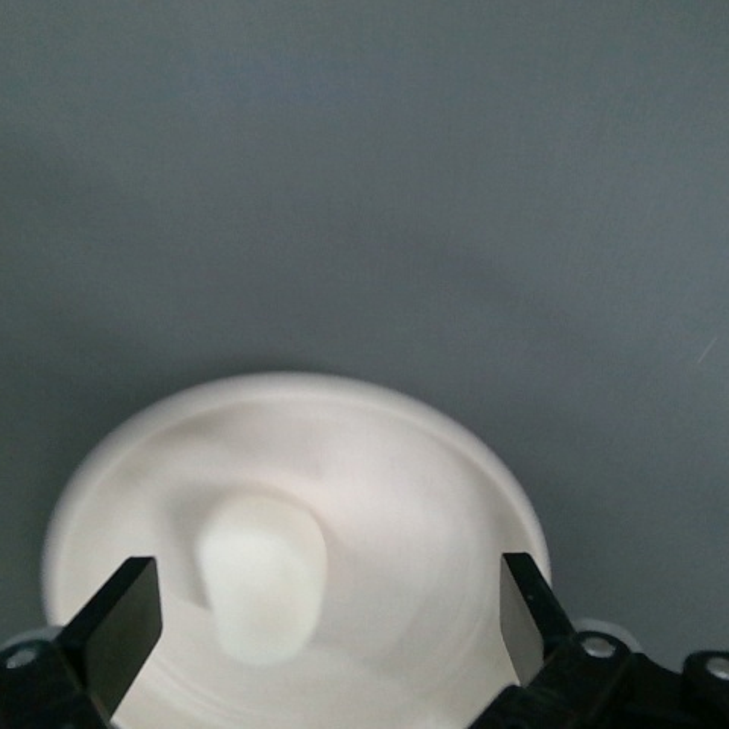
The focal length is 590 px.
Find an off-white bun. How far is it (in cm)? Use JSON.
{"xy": [257, 577], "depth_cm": 25.0}
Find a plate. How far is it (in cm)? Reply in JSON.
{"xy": [410, 439], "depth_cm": 23.1}
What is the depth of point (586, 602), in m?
0.265
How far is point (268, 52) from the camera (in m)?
0.198
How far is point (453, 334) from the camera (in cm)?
22.8
